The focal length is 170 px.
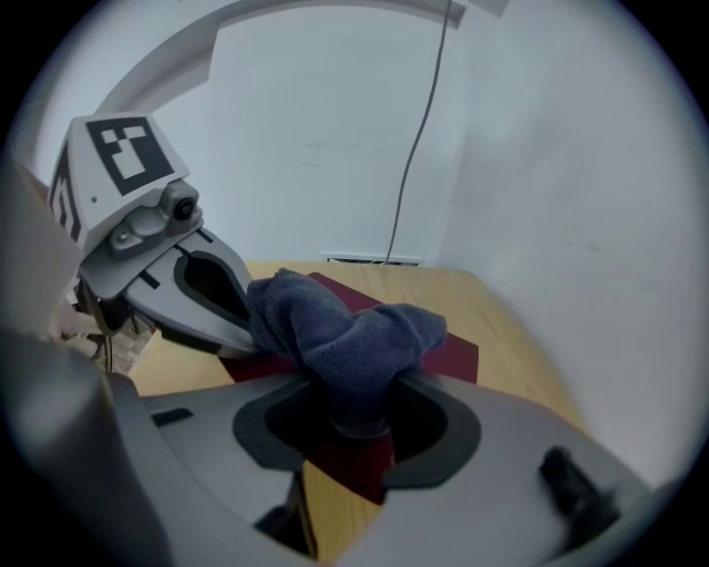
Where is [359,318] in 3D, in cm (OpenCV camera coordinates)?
(0.2, 2.0, 9.6)

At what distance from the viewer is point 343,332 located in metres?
0.090

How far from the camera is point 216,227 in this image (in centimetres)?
42.9

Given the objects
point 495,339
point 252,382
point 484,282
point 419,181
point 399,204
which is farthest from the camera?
point 419,181

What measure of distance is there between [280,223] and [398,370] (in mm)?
486

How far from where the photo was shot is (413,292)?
290mm

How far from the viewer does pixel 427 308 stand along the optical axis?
0.847 ft

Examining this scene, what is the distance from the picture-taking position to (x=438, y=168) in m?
0.368

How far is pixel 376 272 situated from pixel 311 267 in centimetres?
13.0

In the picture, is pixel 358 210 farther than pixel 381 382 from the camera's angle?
Yes

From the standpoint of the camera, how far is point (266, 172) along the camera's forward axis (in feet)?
1.187

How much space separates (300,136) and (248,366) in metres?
0.476

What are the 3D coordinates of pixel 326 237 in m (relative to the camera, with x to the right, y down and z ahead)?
(-0.087, -0.134, 0.477)

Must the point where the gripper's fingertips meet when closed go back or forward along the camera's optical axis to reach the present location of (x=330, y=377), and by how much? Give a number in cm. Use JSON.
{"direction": "back", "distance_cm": 2.8}

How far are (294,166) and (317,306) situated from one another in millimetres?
431

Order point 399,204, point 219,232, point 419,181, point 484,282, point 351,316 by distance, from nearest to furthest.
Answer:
point 351,316
point 399,204
point 484,282
point 419,181
point 219,232

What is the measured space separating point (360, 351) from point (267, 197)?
0.485 m

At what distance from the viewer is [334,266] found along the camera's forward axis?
0.342 m

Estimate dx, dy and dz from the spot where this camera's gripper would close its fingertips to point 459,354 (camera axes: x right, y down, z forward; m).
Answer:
(0.103, 0.014, 0.028)

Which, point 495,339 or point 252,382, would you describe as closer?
point 252,382

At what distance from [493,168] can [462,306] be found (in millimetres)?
355

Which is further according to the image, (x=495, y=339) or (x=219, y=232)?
(x=219, y=232)

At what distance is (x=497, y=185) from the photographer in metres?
0.292

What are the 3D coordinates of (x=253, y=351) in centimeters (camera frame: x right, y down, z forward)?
(-7.4, 5.0, 10.5)

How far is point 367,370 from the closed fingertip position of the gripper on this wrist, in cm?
3.3

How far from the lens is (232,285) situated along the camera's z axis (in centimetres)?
11.6

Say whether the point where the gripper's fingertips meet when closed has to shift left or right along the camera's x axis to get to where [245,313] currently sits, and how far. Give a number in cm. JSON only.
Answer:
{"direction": "left", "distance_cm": 7.8}
